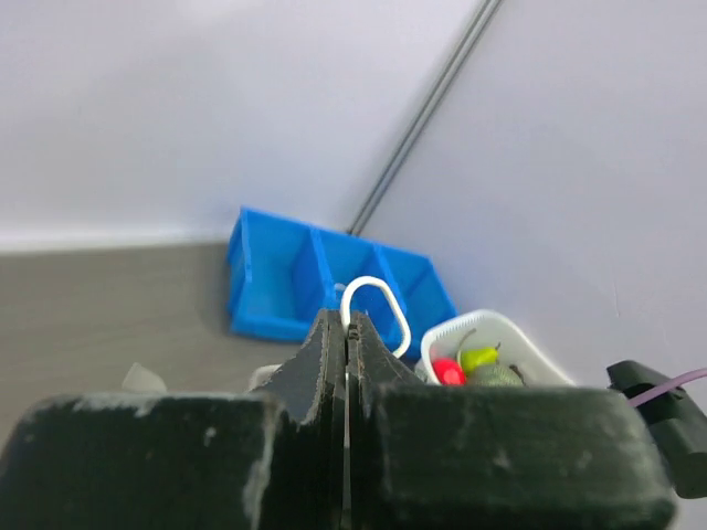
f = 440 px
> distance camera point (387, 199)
roughly 113.5cm
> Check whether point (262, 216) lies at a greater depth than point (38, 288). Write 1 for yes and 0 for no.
1
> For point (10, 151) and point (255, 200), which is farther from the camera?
point (255, 200)
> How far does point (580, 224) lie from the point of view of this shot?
roughly 81.1cm
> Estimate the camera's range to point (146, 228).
roughly 80.7cm
